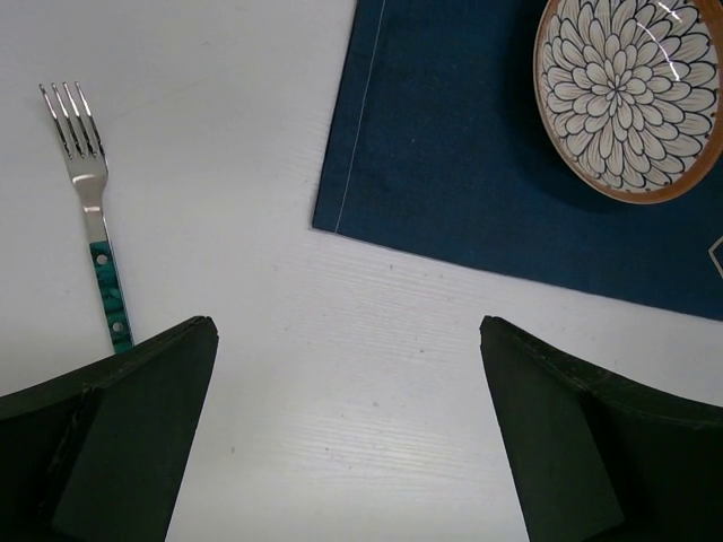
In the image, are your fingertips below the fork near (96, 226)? yes
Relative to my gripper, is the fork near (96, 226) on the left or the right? left
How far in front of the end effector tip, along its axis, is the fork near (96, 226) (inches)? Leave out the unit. 5.1
